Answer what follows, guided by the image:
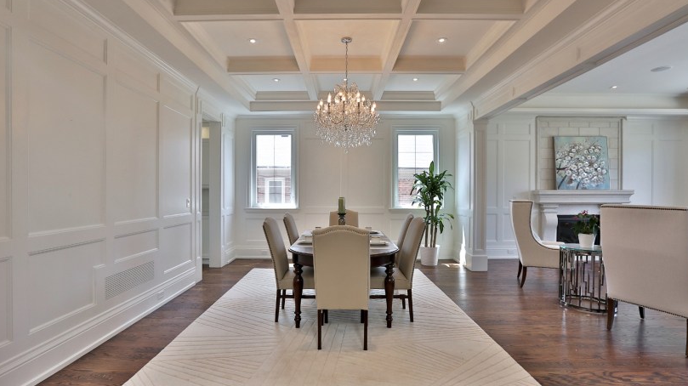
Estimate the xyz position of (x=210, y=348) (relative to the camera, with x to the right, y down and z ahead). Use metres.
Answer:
(-1.06, 1.23, 2.81)

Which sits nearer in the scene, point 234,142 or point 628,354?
point 628,354

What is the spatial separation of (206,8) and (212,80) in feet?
4.82

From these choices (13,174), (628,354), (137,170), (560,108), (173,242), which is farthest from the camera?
(560,108)

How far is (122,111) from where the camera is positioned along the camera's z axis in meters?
3.20

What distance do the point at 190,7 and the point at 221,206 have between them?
343 centimetres

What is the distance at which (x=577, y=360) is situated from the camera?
2.65 m

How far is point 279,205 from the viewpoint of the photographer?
6.75 meters

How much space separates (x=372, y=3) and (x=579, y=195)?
5.43 meters

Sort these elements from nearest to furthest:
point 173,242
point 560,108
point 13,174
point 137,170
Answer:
point 13,174
point 137,170
point 173,242
point 560,108

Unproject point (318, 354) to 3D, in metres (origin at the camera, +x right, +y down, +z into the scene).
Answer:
(-0.20, 1.23, 2.71)

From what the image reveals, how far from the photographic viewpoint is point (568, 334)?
10.4 ft

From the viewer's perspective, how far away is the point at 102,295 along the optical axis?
2.94 metres

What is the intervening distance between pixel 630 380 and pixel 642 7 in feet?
8.43

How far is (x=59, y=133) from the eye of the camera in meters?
2.50

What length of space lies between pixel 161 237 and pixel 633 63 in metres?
6.23

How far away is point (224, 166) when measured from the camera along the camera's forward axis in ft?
19.8

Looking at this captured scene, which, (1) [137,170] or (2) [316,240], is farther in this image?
(1) [137,170]

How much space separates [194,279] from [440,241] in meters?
4.39

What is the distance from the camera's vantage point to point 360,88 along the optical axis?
19.2 feet

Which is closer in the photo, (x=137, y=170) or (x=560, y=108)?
(x=137, y=170)

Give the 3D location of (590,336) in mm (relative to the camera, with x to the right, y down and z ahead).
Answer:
(2152, 1252, 3129)

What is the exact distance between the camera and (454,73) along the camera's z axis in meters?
4.64
